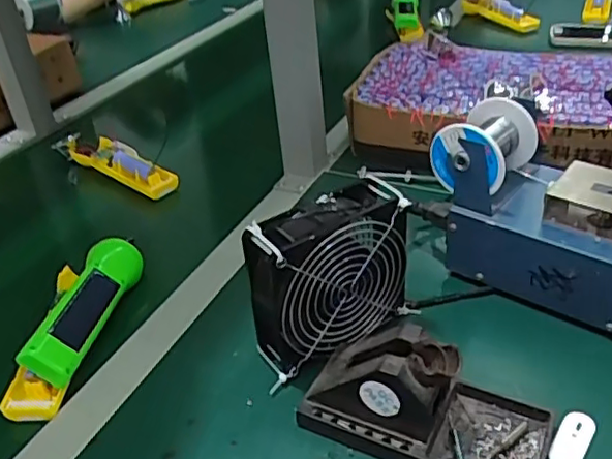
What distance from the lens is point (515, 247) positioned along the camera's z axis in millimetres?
506

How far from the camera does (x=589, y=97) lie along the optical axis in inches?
27.79

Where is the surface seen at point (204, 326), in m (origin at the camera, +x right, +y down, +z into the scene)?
(-0.086, 0.082, 0.538)

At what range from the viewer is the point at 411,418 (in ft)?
1.312

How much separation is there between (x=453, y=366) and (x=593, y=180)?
8.19 inches

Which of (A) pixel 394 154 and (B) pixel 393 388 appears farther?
(A) pixel 394 154

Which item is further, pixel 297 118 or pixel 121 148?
pixel 121 148

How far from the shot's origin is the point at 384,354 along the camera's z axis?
1.343 ft

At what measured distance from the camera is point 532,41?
1.181m

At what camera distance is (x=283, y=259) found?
16.35 inches

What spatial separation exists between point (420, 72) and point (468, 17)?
52.2 centimetres

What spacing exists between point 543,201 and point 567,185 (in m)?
0.021

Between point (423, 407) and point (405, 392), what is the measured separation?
15 millimetres

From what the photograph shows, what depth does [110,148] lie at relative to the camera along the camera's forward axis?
2.633ft

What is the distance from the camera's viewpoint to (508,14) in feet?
3.843

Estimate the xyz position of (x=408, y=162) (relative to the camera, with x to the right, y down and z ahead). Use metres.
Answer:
(0.122, -0.079, 0.753)

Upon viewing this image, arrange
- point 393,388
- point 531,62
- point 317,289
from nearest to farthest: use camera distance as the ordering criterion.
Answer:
point 393,388 < point 317,289 < point 531,62

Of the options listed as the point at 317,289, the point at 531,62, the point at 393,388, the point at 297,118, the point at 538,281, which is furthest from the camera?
the point at 531,62

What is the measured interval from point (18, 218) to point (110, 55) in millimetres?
655

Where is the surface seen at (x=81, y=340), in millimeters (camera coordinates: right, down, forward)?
(-179, 88, 505)

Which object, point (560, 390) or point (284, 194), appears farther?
point (284, 194)

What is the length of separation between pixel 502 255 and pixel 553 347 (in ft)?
0.268

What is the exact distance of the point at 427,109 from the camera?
693mm
